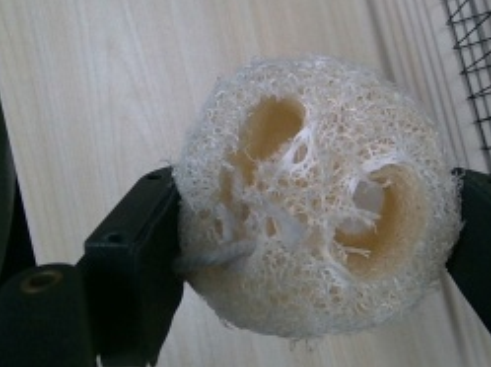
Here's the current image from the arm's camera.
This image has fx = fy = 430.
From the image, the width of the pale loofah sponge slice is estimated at 50 mm.
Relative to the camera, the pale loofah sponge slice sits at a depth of 74 mm.
